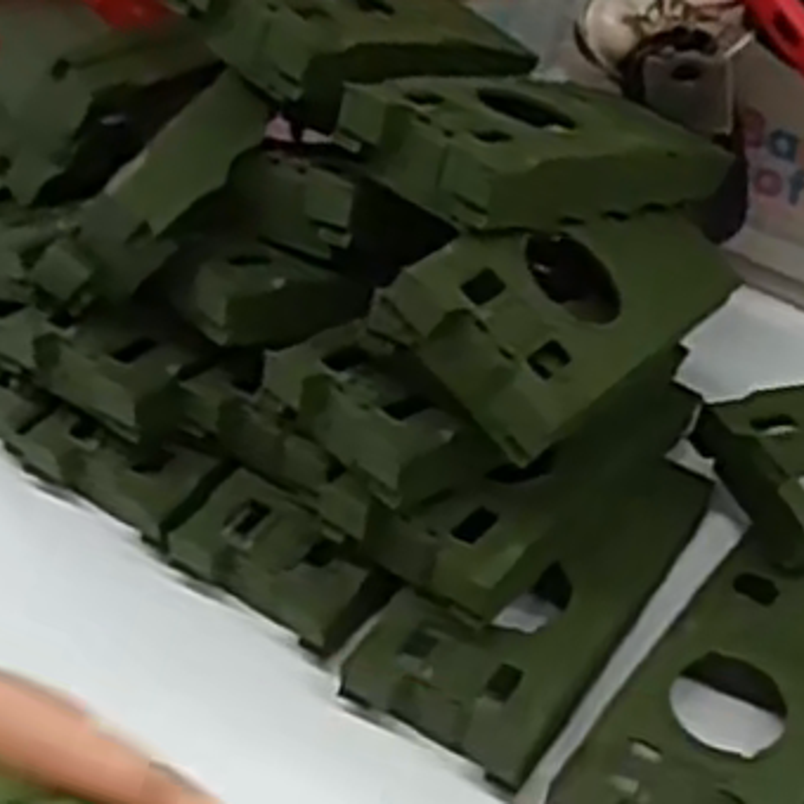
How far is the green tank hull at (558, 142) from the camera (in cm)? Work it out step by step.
Edge pixels: (354, 152), (729, 152)
Physical span ≈ 8.9 cm
Span in the image = 729 − 354 = 375 px
Focal length ≈ 1450 px
Depth = focal length × physical span ÷ span in the image = 1450 × 8.9 ÷ 375 = 34.4 cm
